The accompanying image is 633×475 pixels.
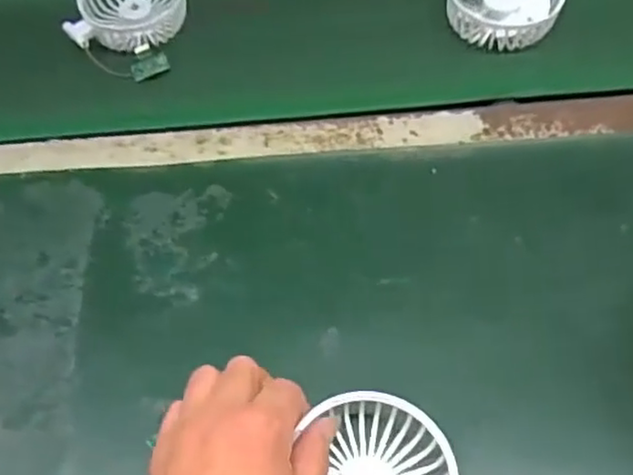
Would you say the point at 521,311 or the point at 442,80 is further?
the point at 442,80

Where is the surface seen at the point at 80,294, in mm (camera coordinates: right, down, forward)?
(-157, 38, 422)

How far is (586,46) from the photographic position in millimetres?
960

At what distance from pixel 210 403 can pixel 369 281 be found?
0.155 m

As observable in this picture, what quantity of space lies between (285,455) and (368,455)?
0.081m

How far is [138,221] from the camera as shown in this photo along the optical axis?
451 millimetres

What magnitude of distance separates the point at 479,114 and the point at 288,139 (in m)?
0.143

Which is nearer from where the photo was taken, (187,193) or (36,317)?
(36,317)

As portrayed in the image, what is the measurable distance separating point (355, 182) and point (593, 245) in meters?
0.164

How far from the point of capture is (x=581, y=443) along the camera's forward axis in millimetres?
380

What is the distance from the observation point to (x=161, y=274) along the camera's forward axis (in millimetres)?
429

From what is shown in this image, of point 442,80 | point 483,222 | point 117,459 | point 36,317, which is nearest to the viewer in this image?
point 117,459

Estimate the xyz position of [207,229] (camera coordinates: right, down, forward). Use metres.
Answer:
(-0.076, -0.006, 0.448)

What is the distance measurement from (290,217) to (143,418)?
6.60 inches

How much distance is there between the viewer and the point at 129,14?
0.553 m

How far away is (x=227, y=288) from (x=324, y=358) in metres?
0.080

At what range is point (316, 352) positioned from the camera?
1.327ft

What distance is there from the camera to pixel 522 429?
38.5 centimetres

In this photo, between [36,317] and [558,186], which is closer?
[36,317]

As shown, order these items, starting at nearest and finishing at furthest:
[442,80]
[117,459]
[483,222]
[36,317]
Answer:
[117,459] → [36,317] → [483,222] → [442,80]

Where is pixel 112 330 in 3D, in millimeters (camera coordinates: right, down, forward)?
(-131, 60, 407)

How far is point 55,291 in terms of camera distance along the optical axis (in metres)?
0.423

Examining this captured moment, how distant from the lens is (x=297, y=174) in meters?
0.477
